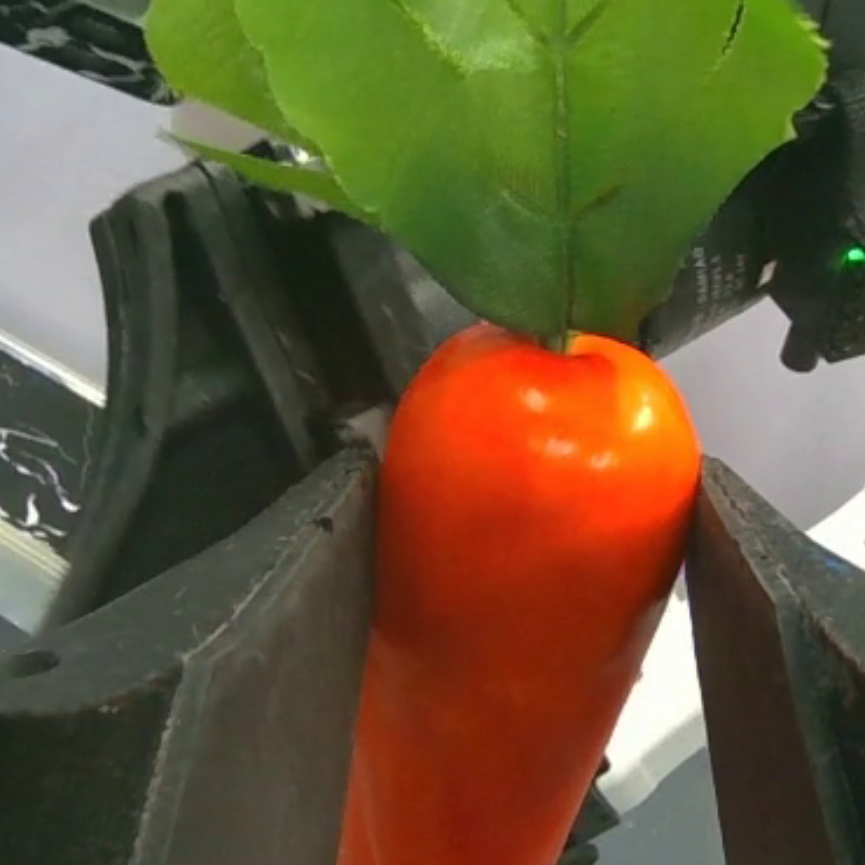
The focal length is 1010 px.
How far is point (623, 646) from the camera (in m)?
0.134
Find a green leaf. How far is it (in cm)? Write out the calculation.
Location: (503, 17)
Opposite edges: (160, 64), (821, 64)
Size in the image = 821 - 160 = 661 px
Real size: about 7.5 cm
Depth = focal length * real size / size in the image = 1010 * 7.5 / 661 = 11.5 cm
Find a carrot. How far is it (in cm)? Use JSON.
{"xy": [538, 478], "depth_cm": 12.2}
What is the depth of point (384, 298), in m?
0.176
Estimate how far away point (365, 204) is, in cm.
11.6
